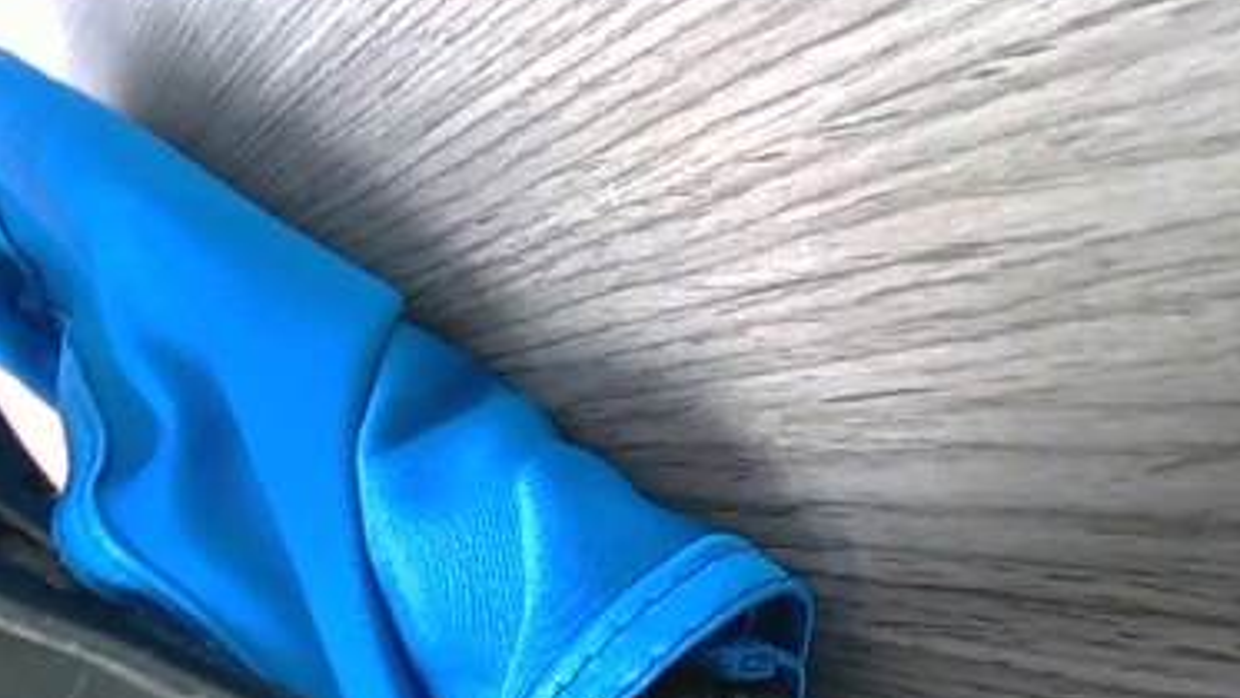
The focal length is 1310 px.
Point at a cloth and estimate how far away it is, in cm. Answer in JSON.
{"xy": [307, 483], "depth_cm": 16.2}
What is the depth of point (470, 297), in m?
0.176
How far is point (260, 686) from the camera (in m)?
0.168
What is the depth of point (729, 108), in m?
0.118
